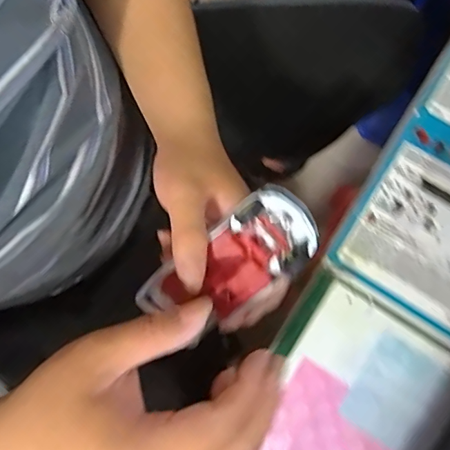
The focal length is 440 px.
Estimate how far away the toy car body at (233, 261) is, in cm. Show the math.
Edge pixels: (144, 313), (291, 193)
Actual size ≈ 12.5 cm
Size in the image = √((291 − 144)² + (313 − 193)²) = 190 px
Depth = focal length × actual size ÷ size in the image = 440 × 12.5 ÷ 190 = 28.9 cm
